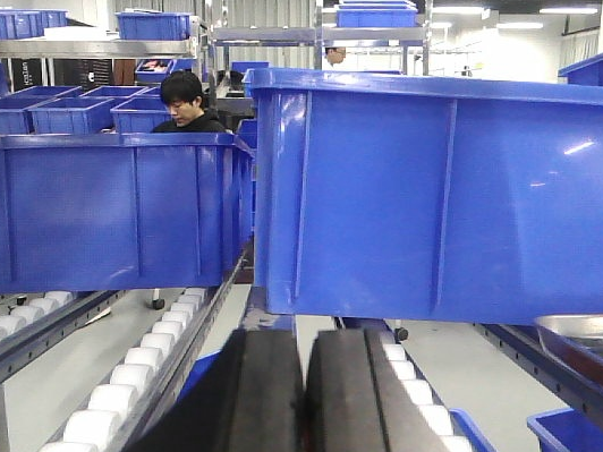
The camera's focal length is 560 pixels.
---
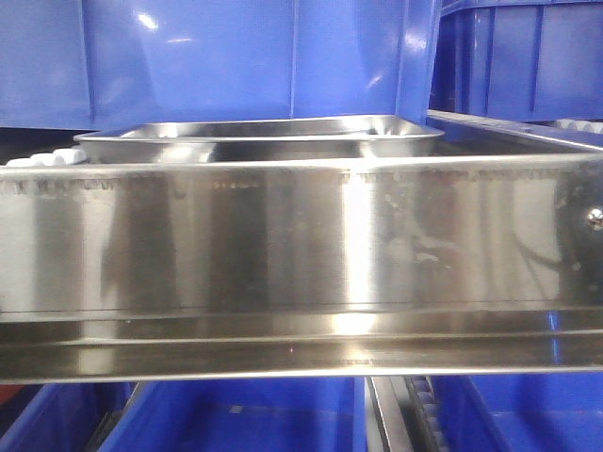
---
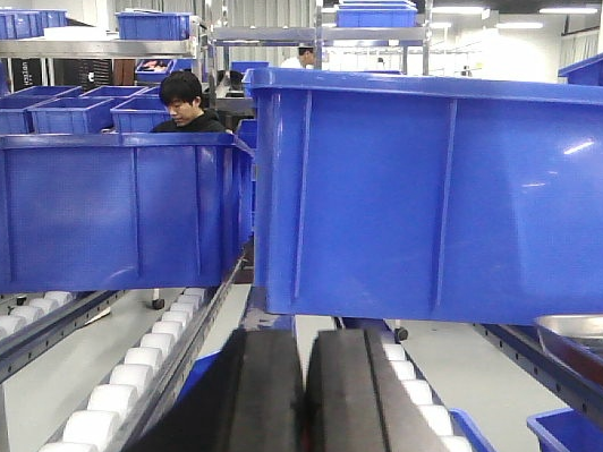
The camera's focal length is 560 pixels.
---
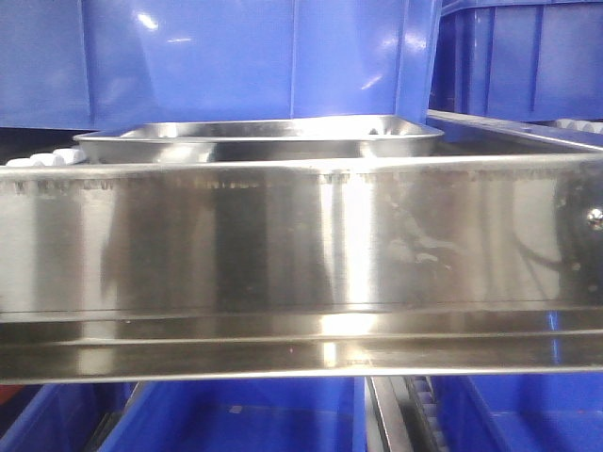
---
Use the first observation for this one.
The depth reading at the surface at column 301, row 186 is 38.7 cm.
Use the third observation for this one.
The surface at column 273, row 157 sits 38.4 cm from the camera.
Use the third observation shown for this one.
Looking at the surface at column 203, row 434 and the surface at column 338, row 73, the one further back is the surface at column 338, row 73.
